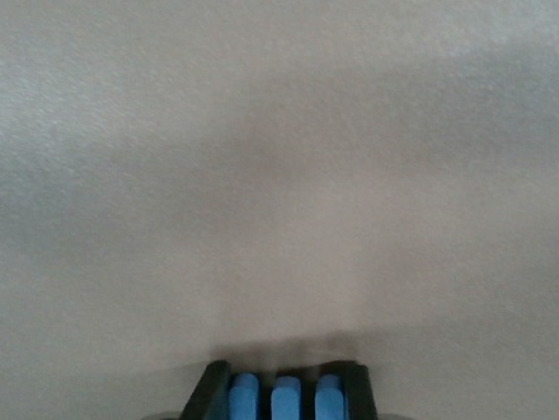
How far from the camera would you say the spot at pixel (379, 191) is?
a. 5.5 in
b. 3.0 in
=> a
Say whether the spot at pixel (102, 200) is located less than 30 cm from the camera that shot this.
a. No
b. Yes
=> b
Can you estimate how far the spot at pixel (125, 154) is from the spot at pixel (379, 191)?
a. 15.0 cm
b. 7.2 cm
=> b
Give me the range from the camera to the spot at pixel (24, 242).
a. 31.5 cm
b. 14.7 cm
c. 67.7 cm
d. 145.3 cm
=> b
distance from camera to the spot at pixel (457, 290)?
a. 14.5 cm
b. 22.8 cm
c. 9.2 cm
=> a
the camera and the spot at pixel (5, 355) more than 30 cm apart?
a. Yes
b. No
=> b
